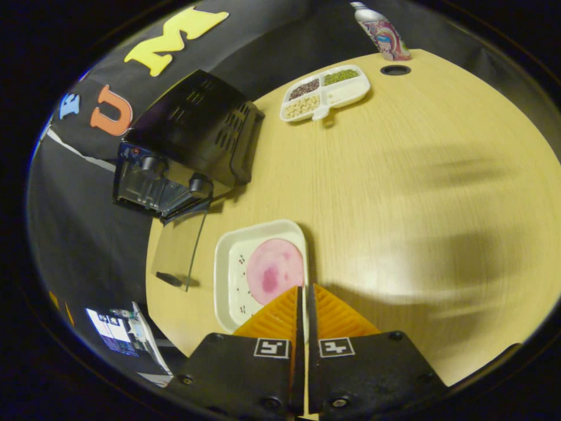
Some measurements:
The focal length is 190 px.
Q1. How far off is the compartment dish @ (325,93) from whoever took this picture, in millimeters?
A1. The camera is 234 mm from the compartment dish @ (325,93).

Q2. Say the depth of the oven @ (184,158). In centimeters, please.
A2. Maybe 20.6 cm.

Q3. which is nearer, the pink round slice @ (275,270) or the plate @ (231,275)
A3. The pink round slice sits closer.

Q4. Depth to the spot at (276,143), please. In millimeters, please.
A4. The spot at (276,143) sits about 281 mm away.

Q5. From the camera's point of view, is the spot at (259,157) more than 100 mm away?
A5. yep

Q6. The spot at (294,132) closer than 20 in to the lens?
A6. yep

